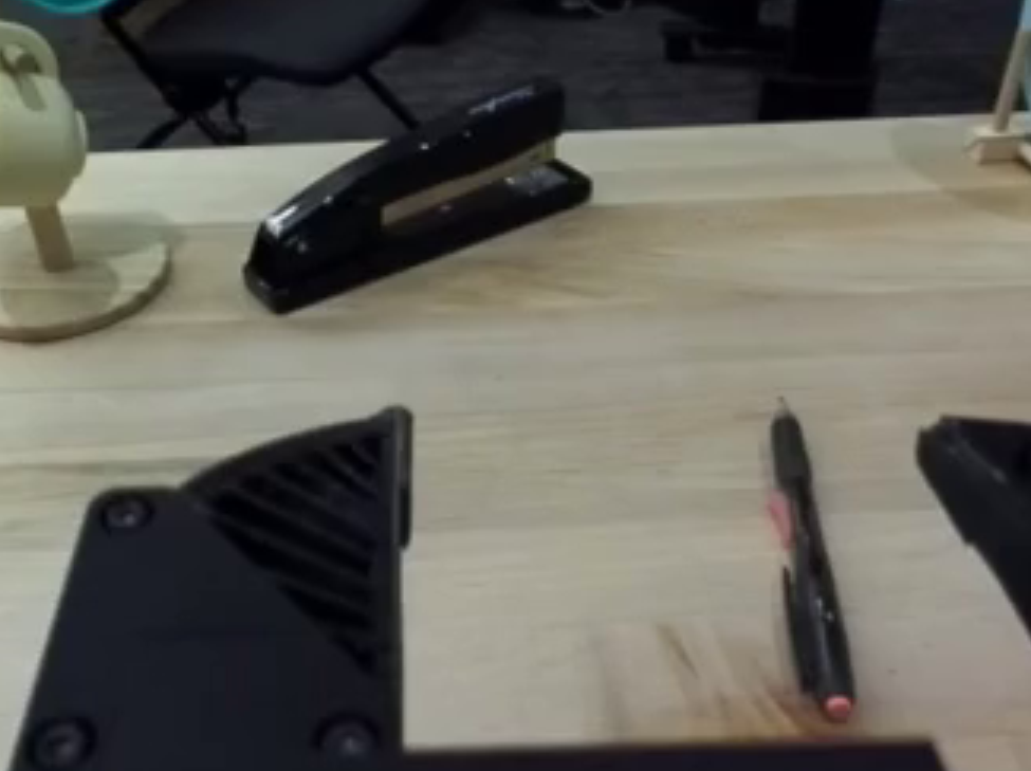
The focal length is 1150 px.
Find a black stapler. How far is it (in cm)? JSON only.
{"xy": [467, 179], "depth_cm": 56.3}
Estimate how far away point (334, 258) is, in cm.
53.4
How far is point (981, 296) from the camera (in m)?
0.516
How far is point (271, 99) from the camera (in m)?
2.806
